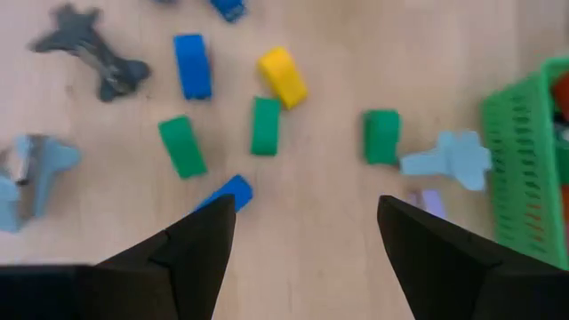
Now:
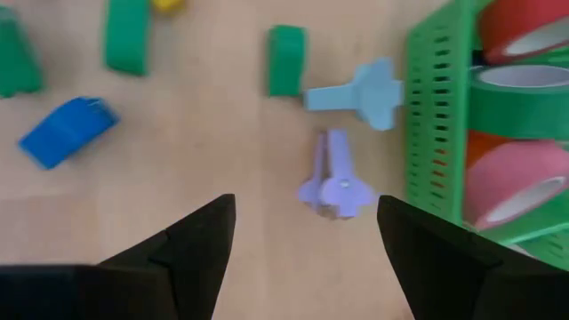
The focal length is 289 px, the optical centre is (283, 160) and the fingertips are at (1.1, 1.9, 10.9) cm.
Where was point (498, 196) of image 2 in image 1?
out of view
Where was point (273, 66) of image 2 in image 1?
[371, 140]
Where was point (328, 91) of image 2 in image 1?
[420, 157]
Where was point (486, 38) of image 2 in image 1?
[563, 103]
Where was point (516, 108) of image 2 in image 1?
out of view
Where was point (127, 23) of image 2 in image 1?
[269, 121]
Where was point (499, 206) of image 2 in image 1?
out of view
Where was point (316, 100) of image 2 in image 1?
[409, 165]
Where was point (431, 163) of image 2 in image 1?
[525, 217]
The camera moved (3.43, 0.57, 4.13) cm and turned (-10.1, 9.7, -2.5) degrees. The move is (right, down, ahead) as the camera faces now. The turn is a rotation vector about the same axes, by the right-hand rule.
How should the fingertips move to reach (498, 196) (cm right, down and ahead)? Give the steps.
In image 1: out of view, so can't triangulate
Estimated depth ~ 15.0 cm
Right of the camera = (x - centre x) * depth / focal length = (498 - 283) * 15.0 / 289 = 11.2 cm
Down from the camera = (y - centre y) * depth / focal length = (196 - 160) * 15.0 / 289 = 1.9 cm
From the fingertips = (right, down, depth) - fingertips = (11.2, 1.9, 15.0) - (1.1, 1.9, 10.9) = (10.1, 0.0, 4.1) cm
Between the fingers? no
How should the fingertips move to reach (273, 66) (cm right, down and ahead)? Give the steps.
In image 1: (371, 140)
Lens distortion: small
Without the rotation = (371, 140) rotated by (10.1, -9.7, 2.5) degrees = (323, 92)
Parallax in x = 323 - 273 = 50 px
Pixels from centre = 323 - 283 = 40 px
Depth = (focal length * move right - pixels from centre * move ahead) / parallax = (289 * 3.43 - 40 * 4.13) / 50 = (991.27 - 165.2) / 50 = 826.07 / 50 = 16.5 cm
Right of the camera = (x - centre x) * depth / focal length = (273 - 283) * 16.5 / 289 = -0.6 cm
Down from the camera = (y - centre y) * depth / focal length = (66 - 160) * 16.5 / 289 = -5.4 cm
From the fingertips = (right, down, depth) - fingertips = (-0.6, -5.4, 16.5) - (1.1, 1.9, 10.9) = (-1.7, -7.3, 5.6) cm
Between the fingers? no
